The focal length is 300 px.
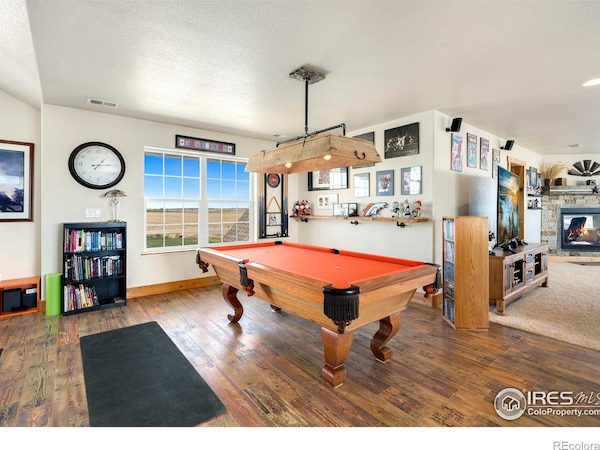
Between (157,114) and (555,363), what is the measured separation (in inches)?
204

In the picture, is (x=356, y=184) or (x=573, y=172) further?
(x=573, y=172)

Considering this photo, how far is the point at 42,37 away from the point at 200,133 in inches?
105

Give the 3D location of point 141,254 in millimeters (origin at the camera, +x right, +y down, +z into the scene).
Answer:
(-2358, 439, 4468)

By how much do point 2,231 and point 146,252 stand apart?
168cm

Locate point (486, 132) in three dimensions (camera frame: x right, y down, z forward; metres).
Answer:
(3.13, -1.55, 5.10)

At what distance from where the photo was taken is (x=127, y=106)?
3.86 meters

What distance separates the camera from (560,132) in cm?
520

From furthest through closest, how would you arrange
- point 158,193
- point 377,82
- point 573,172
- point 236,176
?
1. point 573,172
2. point 236,176
3. point 158,193
4. point 377,82

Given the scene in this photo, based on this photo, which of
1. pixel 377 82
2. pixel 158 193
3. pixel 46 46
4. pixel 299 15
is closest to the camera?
pixel 299 15

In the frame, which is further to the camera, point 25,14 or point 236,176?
point 236,176

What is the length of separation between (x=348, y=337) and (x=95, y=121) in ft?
14.0

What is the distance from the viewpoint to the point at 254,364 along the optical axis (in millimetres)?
2518

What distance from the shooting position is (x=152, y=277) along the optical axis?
457 centimetres

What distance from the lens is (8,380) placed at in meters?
2.25

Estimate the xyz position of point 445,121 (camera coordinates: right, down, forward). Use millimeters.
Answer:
(2016, -1435, 4208)

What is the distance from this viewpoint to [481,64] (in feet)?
8.91

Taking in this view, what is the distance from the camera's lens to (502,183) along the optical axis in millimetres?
4464

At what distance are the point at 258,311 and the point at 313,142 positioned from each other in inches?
91.7

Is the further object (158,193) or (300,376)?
(158,193)

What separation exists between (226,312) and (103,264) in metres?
1.80

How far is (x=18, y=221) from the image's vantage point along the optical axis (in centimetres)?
391

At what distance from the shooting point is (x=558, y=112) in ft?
13.5
